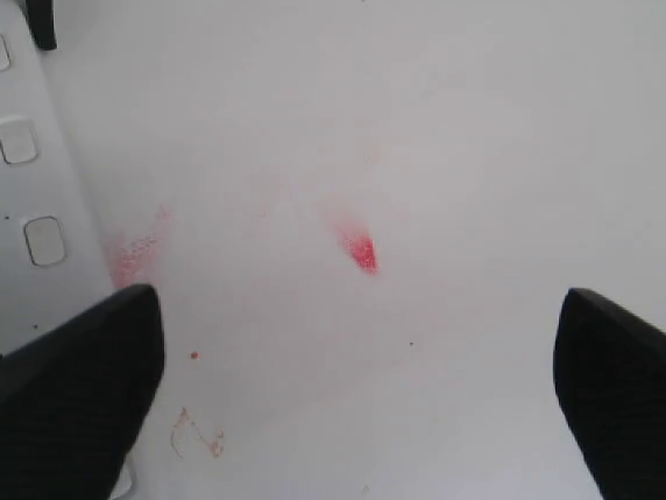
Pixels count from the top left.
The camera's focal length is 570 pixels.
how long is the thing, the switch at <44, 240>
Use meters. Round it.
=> 0.02
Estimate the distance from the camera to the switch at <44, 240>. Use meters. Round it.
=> 0.21
